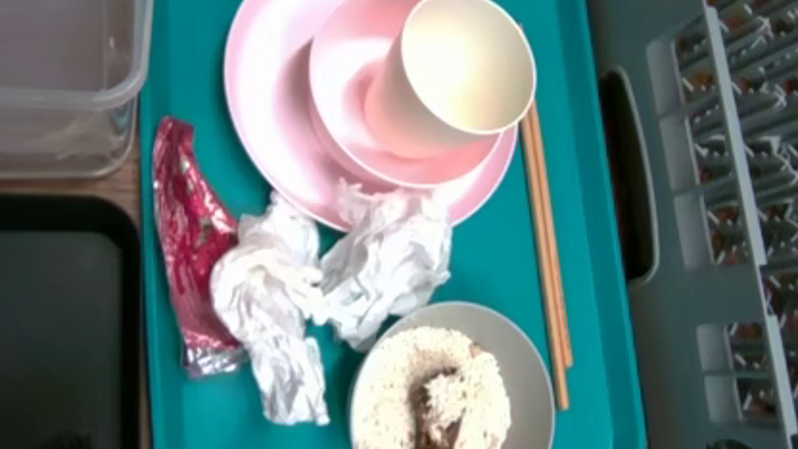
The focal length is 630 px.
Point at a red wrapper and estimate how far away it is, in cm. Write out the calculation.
Location: (185, 225)
Opposite edges: (188, 123), (210, 371)
Size in pixels = sqrt((210 - 188)^2 + (371 - 123)^2) = 249 px
True size ≈ 13.0 cm
Depth = focal length * true size / size in pixels = 630 * 13.0 / 249 = 32.9 cm
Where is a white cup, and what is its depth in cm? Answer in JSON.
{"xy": [469, 60], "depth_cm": 32.5}
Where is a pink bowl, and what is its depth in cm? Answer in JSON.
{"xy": [352, 79], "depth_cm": 37.8}
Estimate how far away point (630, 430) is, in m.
0.409
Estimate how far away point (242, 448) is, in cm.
32.9
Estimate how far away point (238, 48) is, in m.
0.348
